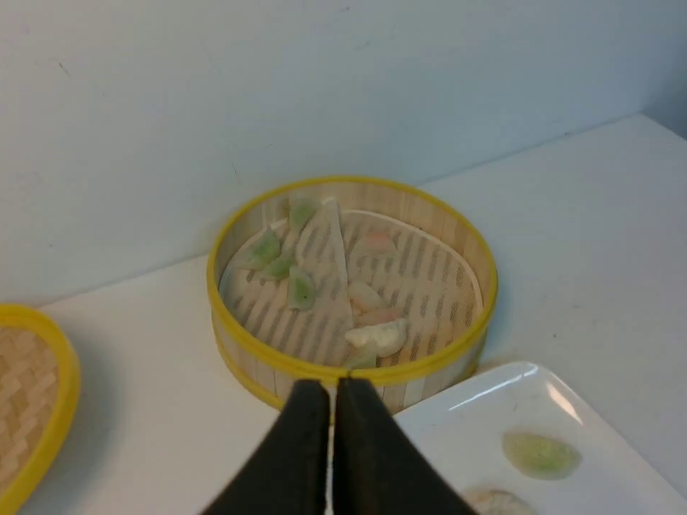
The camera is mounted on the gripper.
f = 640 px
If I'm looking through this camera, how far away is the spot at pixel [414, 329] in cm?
58.2 centimetres
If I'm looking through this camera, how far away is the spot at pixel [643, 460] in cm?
51.8 centimetres
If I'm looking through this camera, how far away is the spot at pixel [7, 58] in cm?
45.3 centimetres
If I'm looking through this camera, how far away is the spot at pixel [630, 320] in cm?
64.5 centimetres
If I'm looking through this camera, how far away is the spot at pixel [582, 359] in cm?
60.6 centimetres
